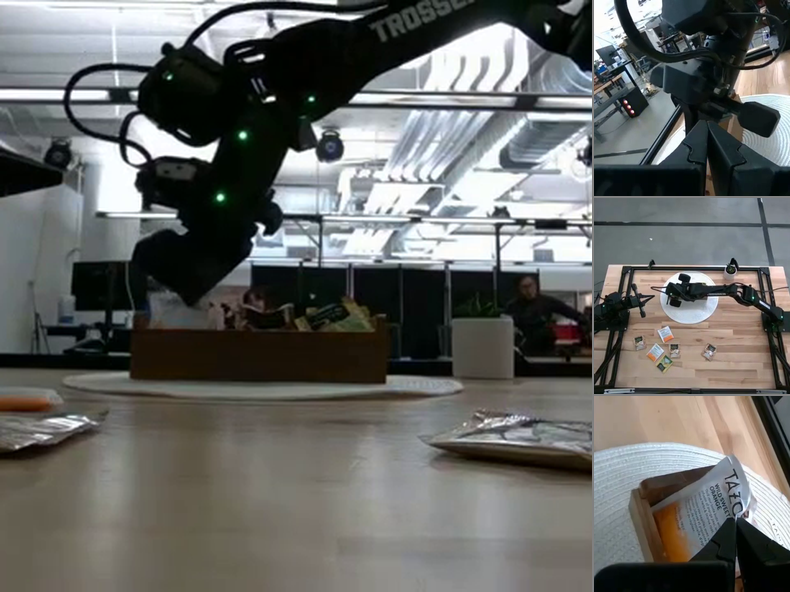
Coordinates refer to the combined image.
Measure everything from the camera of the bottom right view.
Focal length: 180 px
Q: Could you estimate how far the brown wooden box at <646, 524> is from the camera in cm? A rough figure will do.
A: ~13 cm
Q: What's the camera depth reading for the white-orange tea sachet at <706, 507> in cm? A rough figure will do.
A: ~12 cm
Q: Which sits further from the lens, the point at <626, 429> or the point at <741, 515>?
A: the point at <626, 429>
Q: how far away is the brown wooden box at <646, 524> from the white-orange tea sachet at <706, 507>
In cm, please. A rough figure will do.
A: ~4 cm
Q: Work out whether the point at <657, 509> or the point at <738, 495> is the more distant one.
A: the point at <657, 509>
